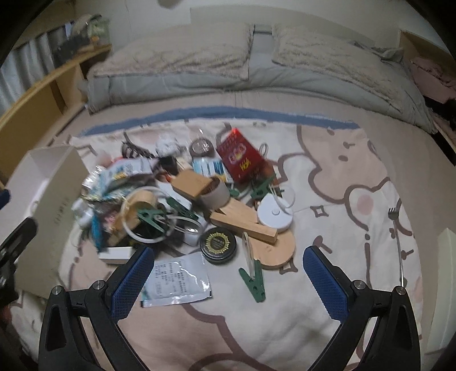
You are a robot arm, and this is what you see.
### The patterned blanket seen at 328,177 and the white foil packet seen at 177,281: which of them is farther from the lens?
patterned blanket

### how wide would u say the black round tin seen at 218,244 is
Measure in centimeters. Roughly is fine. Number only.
4

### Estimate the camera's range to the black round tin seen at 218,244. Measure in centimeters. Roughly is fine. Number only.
20

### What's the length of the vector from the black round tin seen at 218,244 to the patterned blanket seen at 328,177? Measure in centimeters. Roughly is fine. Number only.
20

